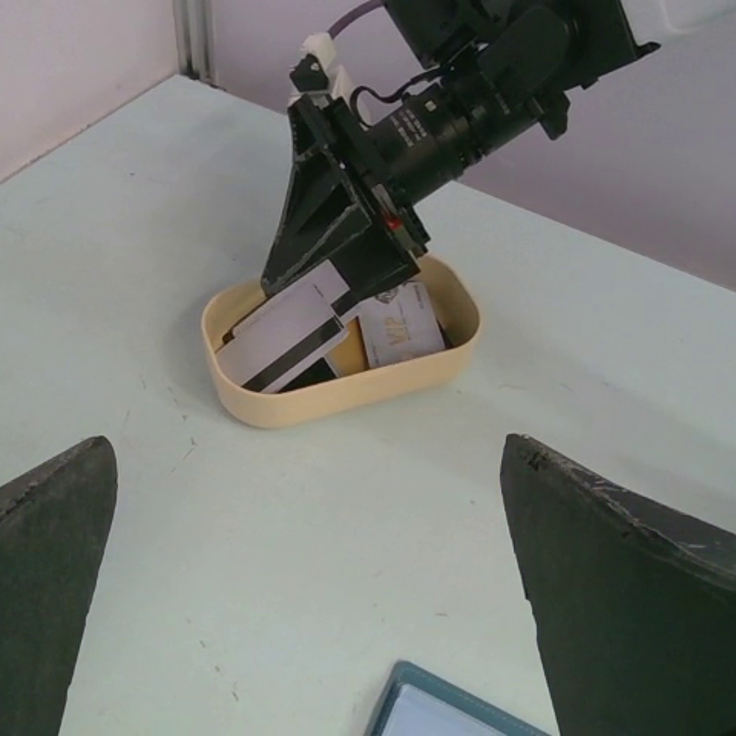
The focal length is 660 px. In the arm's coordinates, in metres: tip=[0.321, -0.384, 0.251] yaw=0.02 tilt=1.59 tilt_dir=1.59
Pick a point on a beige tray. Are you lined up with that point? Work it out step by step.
Beige tray: pixel (264, 410)
Where the gripper would land if it went straight down: (286, 714)
Gap right in the picture ≈ -0.019 m
Gap up in the picture ≈ 0.167 m
Picture right, in the arm's axes = (cos(yaw), sin(yaw)) = (cos(0.02), sin(0.02)) = (1.000, 0.020)
Picture up, in the arm's axes = (-sin(yaw), cos(yaw)) = (-0.020, 1.000)
Move = gap right · picture right + gap up · picture up = -0.019 · (1.000, 0.020) + 0.167 · (-0.020, 1.000) = (-0.022, 0.167) m
Goal = tip + move = (0.321, -0.384) + (-0.022, 0.167) = (0.299, -0.217) m
Length of the move = √((-0.022)² + 0.167²) = 0.168 m
Lined up (within 0.02 m)? 0.168 ≥ 0.02, so no
